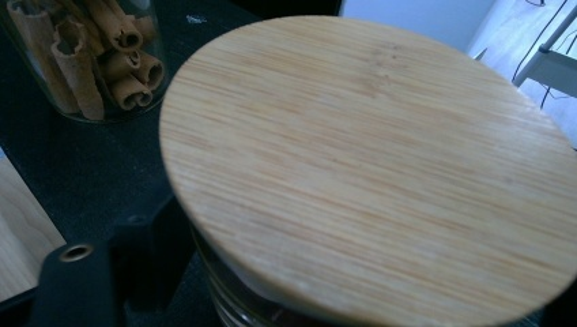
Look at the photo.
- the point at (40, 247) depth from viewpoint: 31 cm
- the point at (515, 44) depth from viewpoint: 219 cm
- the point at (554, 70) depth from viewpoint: 131 cm
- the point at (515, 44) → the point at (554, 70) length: 112 cm
